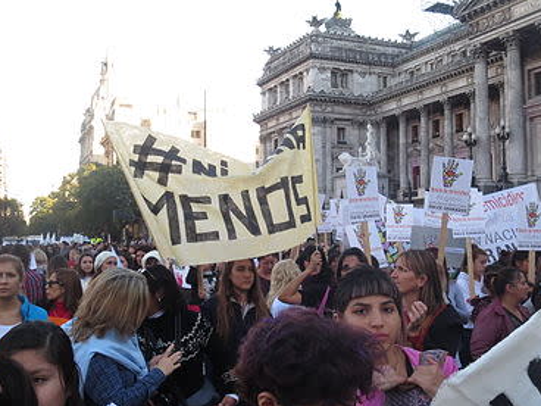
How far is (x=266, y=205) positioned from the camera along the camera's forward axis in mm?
5309

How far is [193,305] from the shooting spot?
5755 millimetres

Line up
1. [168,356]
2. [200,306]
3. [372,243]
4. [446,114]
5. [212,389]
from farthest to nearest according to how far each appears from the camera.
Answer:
[446,114] → [372,243] → [200,306] → [212,389] → [168,356]

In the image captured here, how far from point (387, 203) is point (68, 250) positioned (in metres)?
8.83

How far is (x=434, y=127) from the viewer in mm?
54366

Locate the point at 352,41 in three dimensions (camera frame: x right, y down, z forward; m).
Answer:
(7.05, -13.88, 61.81)

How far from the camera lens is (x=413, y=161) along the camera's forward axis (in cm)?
5614

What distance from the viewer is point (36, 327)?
291 cm

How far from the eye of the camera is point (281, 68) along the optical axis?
6443cm

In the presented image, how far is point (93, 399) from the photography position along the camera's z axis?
3.54 meters

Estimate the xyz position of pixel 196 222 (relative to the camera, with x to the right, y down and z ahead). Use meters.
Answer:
(-0.51, 0.14, 4.95)

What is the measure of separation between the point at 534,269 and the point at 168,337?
7158 mm

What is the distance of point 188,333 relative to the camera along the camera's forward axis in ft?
15.8

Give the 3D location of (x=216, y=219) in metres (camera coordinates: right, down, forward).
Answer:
(-0.37, 0.12, 5.02)

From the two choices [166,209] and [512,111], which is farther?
[512,111]

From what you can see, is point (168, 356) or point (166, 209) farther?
point (166, 209)

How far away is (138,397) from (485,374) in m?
2.02

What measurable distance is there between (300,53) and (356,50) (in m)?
4.86

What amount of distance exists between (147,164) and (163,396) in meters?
1.56

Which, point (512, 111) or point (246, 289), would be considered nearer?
point (246, 289)

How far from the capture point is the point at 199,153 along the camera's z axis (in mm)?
5154

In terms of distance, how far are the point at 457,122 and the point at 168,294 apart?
4942 cm

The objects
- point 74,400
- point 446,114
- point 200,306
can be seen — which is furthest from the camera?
point 446,114
